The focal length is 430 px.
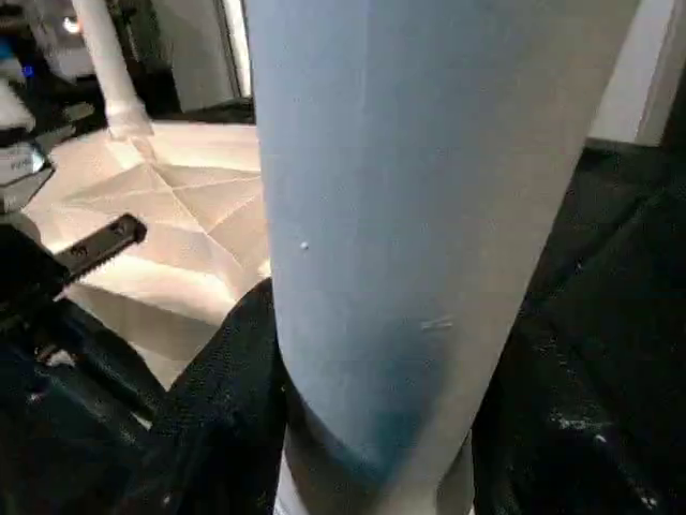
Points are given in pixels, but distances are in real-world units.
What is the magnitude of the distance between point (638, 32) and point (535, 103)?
741 mm

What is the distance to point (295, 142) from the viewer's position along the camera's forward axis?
0.158 feet

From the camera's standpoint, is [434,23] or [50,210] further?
[50,210]

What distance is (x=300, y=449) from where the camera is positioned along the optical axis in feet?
0.25

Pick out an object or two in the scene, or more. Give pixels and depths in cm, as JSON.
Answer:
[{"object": "tube", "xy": [419, 214], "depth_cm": 4.6}]

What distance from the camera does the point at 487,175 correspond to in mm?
45

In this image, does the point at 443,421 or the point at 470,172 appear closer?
the point at 470,172

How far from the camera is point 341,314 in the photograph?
5.6 cm

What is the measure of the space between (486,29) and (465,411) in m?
0.06

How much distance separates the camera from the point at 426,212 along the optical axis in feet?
0.15

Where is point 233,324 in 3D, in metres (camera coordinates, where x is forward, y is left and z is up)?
(0.076, 0.020, -0.011)

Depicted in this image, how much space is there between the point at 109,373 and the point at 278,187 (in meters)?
0.17

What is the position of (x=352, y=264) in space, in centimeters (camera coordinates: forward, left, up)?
(5.2, -0.1, 0.0)

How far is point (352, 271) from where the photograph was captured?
0.05m

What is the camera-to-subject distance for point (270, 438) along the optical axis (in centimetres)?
6.8

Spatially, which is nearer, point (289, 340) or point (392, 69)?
point (392, 69)

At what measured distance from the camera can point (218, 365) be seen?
0.07 meters

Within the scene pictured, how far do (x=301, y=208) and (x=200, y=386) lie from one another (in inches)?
1.25
